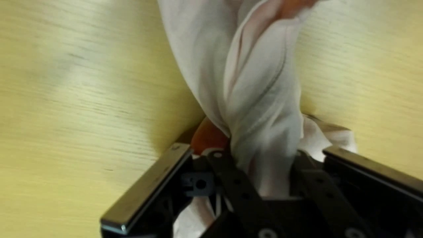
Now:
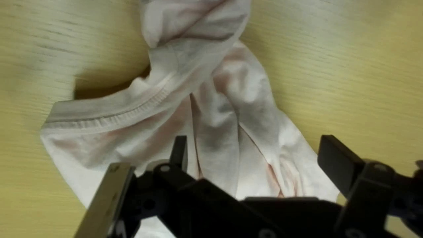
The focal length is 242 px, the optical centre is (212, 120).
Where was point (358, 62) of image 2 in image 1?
[379, 53]
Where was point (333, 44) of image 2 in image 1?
[351, 31]
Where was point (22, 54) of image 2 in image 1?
[19, 28]
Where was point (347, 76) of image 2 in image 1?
[366, 67]
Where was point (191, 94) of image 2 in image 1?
moved
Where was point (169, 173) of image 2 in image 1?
on the gripper
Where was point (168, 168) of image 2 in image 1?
on the gripper
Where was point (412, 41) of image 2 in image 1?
out of view
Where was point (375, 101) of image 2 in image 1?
[397, 98]
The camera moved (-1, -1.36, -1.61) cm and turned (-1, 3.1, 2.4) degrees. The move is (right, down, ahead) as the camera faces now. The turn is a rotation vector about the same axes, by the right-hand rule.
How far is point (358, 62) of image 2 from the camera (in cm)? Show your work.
Same point in image 1: (379, 53)
Lens distortion: small
Without the rotation = (379, 53) rotated by (1, -3.1, -2.4) degrees = (358, 44)
Disparity in y = 44 - 62 = -18 px
Pixels from centre = 44 - 120 = -76 px
Depth = (focal length × move down - pixels from centre × move ahead) / disparity = (242 × (-1.36) - (-76) × (-1.61)) / (-18) = (-329.12 - 122.36) / (-18) = -451.48 / (-18) = 25.1 cm
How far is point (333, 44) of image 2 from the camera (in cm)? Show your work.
Same point in image 1: (351, 31)
Lens distortion: small
Without the rotation = (351, 31) rotated by (1, -3.1, -2.4) degrees = (331, 23)
Disparity in y = 23 - 44 = -21 px
Pixels from centre = 23 - 120 = -97 px
Depth = (focal length × move down - pixels from centre × move ahead) / disparity = (242 × (-1.36) - (-97) × (-1.61)) / (-21) = (-329.12 - 156.17) / (-21) = -485.29 / (-21) = 23.1 cm
